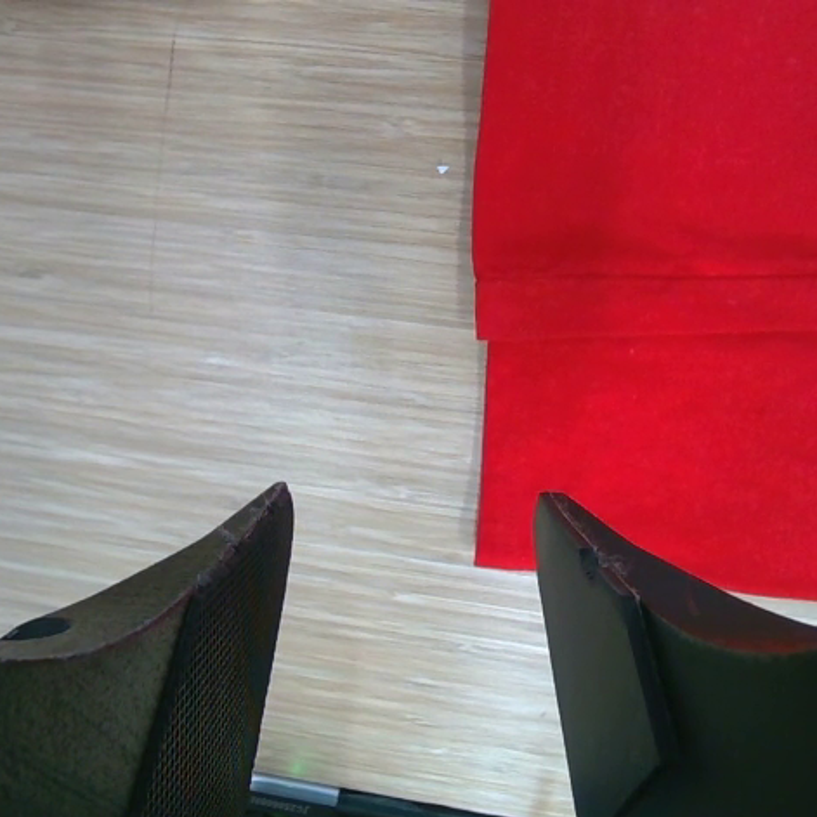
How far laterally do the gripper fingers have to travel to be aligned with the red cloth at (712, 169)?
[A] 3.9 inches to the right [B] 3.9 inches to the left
[A]

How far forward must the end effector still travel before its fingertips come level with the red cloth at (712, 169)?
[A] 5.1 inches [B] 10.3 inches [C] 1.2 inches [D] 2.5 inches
[A]

